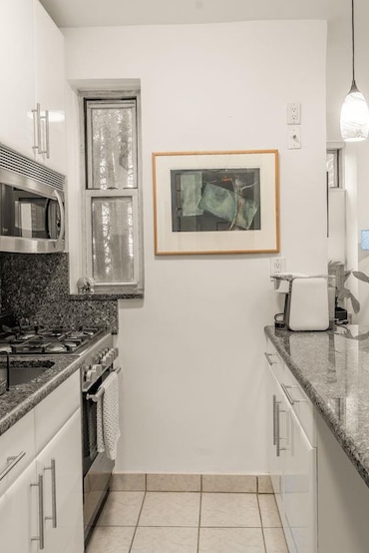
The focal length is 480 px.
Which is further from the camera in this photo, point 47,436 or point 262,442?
point 262,442

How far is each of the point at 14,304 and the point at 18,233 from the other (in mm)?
887

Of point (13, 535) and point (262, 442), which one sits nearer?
point (13, 535)

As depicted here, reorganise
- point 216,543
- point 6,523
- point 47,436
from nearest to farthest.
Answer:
point 6,523 < point 47,436 < point 216,543

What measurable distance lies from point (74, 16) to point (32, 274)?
142cm

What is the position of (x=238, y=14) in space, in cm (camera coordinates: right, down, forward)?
(29, -140, 252)

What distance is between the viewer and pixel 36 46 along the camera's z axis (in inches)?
88.3

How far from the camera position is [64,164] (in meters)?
2.65

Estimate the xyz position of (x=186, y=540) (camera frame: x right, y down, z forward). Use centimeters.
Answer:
(2, 123, 232)

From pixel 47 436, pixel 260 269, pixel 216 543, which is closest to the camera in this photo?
pixel 47 436

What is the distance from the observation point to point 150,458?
2.80m

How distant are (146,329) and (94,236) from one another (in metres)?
0.66

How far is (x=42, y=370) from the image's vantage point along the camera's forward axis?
1.86 meters

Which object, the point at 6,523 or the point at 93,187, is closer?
the point at 6,523

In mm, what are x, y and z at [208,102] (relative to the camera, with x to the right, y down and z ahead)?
(137, -973, 2653)

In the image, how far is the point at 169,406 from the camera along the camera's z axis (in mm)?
2778

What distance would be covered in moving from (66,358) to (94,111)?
1667 millimetres

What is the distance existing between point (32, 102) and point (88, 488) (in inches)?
67.4

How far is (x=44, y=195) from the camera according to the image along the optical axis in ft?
7.43

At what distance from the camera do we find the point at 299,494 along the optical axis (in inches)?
68.2

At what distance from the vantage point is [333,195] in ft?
15.8

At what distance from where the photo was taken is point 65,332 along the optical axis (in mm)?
2537

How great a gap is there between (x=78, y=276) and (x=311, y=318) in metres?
1.32
